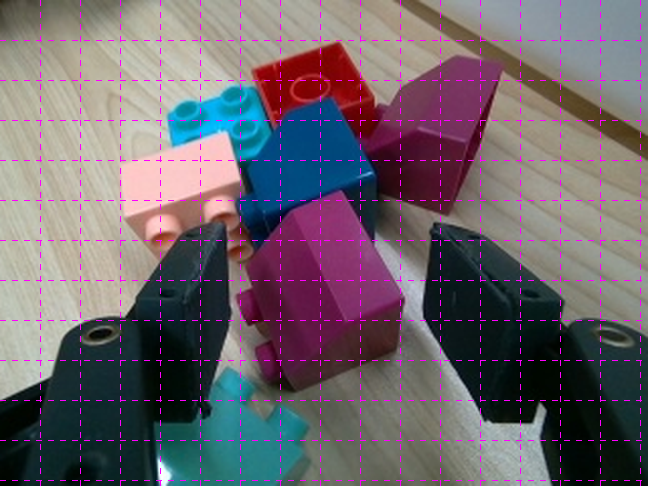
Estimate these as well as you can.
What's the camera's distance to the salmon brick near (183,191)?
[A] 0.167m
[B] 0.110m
B

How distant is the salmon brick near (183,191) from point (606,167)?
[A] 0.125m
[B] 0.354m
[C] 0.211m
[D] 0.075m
A

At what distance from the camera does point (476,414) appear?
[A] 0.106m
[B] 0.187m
A

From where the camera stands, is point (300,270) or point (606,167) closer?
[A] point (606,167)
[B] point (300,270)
B

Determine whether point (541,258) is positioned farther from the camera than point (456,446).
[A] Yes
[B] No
A

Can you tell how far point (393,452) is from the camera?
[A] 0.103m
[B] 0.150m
A

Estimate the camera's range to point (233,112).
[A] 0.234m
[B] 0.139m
B

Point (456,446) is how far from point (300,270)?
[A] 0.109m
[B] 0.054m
B

